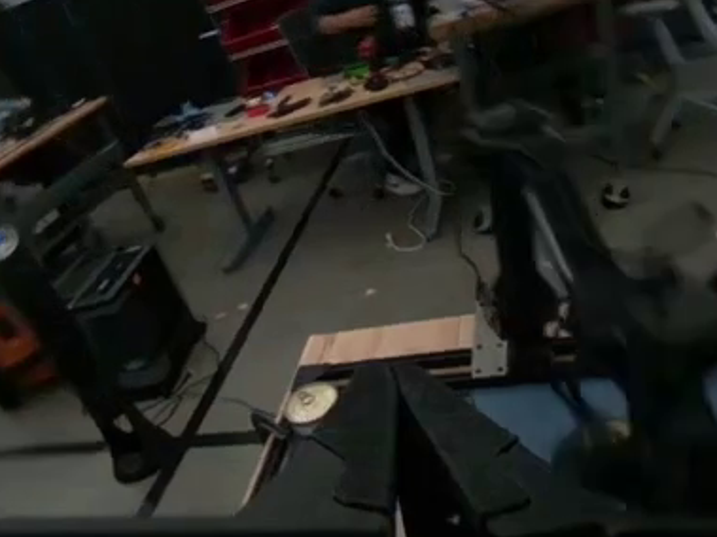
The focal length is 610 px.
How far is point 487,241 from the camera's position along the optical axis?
9.402ft

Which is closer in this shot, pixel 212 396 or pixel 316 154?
pixel 212 396

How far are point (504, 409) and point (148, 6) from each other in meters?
4.206

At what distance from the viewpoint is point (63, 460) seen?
7.965 feet

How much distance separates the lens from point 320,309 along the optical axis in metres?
2.808

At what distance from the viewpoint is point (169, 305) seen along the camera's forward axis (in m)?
2.749

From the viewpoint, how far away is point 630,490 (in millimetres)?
410

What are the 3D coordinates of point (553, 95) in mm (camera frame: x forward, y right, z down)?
(3276, 1026, -911)

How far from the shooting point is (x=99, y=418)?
2.196 metres

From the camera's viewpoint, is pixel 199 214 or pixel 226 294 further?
pixel 199 214

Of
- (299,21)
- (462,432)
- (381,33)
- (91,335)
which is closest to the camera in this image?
(462,432)

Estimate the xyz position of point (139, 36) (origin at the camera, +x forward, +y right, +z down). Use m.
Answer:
(4.262, -1.532, -1.615)

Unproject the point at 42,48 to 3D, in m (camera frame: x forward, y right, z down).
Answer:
(4.474, -2.332, -1.625)

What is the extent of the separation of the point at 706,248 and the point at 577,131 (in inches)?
36.87

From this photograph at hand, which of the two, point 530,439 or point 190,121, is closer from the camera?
point 530,439

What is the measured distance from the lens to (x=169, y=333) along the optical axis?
270.5 cm

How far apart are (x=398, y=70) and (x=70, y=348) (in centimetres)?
188.3

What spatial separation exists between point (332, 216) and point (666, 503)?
10.799ft

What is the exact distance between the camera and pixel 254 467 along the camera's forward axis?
207.3 centimetres

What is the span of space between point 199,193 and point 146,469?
2889 millimetres

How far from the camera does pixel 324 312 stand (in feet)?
9.143

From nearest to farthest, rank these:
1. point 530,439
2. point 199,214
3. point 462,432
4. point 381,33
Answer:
point 462,432 < point 530,439 < point 381,33 < point 199,214

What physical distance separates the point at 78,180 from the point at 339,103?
172.7 centimetres
